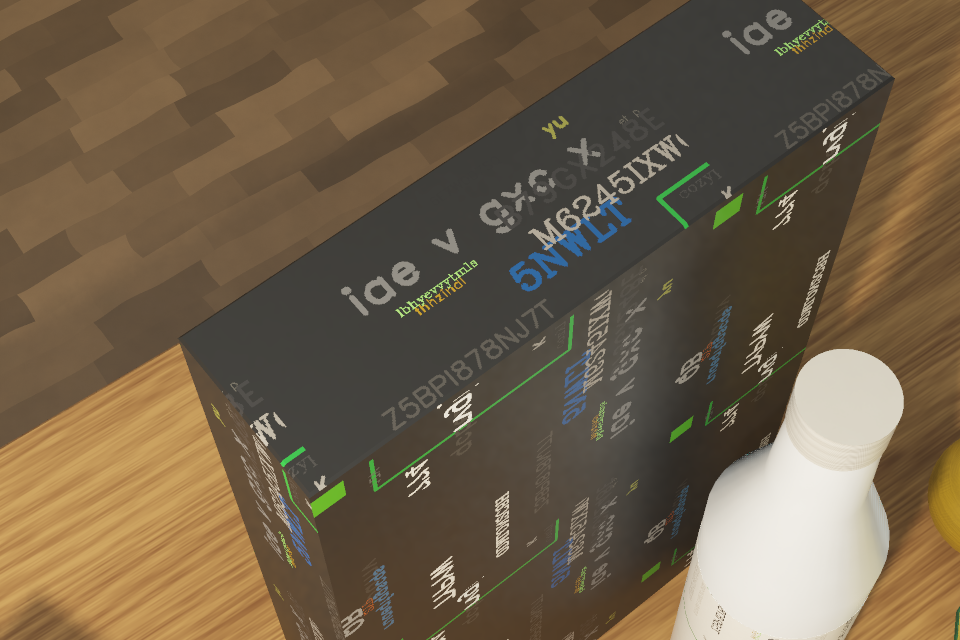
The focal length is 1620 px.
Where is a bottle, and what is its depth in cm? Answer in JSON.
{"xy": [799, 514], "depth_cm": 48.4}
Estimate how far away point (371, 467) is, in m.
0.378
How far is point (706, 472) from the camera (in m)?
0.581
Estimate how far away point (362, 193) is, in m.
1.492
